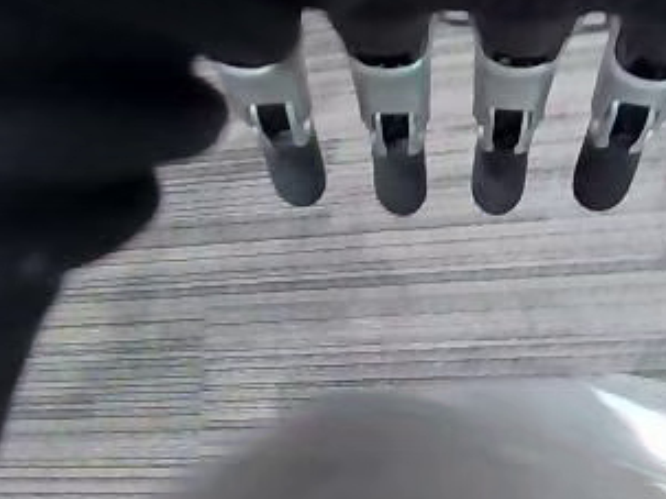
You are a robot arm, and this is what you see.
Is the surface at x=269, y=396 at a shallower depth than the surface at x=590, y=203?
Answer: No.
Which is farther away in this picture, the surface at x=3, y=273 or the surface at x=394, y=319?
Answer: surface at x=394, y=319
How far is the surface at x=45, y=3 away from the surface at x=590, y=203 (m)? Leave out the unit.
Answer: 0.136
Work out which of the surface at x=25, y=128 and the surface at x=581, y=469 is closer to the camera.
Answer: surface at x=25, y=128
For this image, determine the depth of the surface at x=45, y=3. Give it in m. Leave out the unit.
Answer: 0.063
